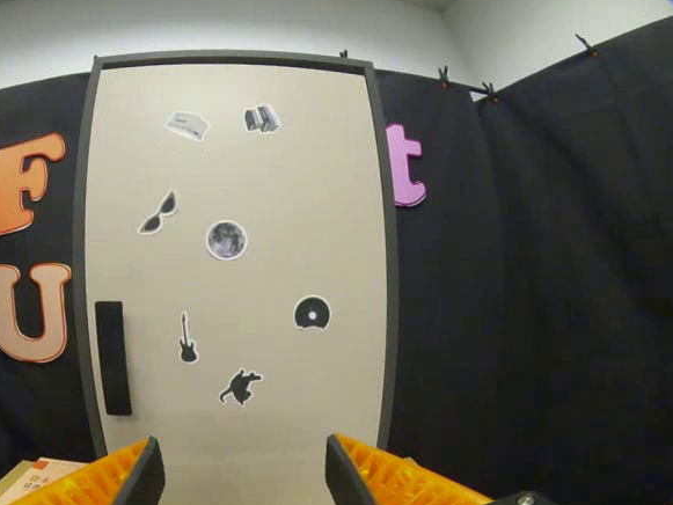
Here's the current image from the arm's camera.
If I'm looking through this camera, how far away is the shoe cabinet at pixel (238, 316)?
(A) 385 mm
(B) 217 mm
A
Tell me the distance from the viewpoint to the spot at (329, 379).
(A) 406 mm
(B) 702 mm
A
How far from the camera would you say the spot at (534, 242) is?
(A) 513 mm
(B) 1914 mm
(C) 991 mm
C
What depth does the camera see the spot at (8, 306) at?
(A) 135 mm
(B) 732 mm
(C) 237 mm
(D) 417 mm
B
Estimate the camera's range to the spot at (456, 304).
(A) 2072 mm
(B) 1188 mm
B
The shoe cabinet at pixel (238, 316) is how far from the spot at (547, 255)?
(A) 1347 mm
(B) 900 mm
B
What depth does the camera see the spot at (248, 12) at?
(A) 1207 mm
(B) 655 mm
A
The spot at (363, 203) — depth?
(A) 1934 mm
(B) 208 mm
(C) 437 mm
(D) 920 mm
C
